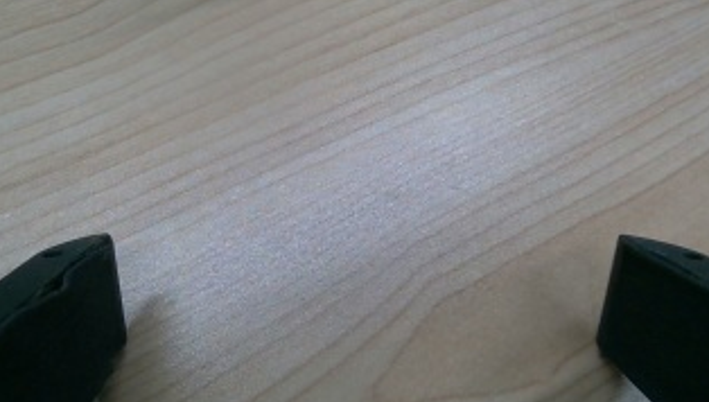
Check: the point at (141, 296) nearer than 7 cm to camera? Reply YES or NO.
NO.
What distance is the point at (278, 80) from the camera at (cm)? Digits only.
12.7
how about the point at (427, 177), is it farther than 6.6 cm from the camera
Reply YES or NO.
YES.
